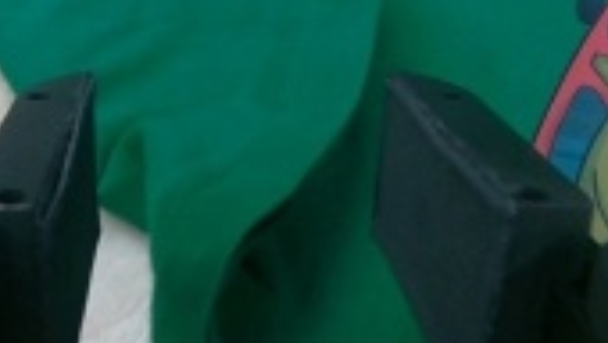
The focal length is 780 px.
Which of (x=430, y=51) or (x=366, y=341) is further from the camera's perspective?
(x=430, y=51)

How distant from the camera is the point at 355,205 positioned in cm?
15.7

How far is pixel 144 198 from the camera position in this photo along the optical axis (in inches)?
6.36

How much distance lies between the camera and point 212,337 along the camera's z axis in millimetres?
141

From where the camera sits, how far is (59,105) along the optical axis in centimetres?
9.3

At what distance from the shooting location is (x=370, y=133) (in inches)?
6.58

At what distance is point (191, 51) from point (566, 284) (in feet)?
0.385

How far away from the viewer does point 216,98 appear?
0.564 feet

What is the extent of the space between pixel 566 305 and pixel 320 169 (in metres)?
0.090

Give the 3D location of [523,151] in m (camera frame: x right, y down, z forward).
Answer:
(0.022, -0.002, 0.085)

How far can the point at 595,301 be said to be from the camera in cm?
7.2

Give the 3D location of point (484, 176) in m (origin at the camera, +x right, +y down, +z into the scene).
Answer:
(0.017, 0.000, 0.080)

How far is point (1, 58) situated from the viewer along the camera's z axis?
17.7 cm

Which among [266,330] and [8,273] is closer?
[8,273]

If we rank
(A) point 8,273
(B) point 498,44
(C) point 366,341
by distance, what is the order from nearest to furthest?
(A) point 8,273
(C) point 366,341
(B) point 498,44

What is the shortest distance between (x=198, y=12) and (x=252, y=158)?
4.2 cm

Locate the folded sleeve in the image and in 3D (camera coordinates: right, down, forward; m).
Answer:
(234, 169), at (-0.015, -0.001, 0.161)

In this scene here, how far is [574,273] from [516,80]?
3.93 inches
